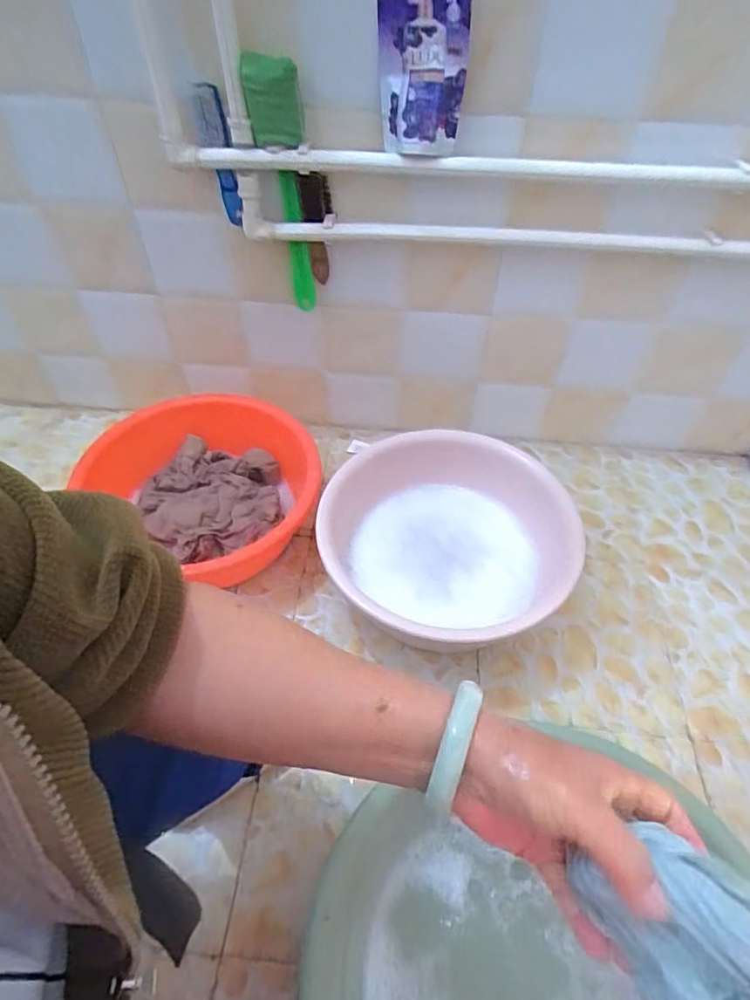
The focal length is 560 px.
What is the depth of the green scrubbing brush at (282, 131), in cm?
86.4
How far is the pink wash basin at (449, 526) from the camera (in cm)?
94.0
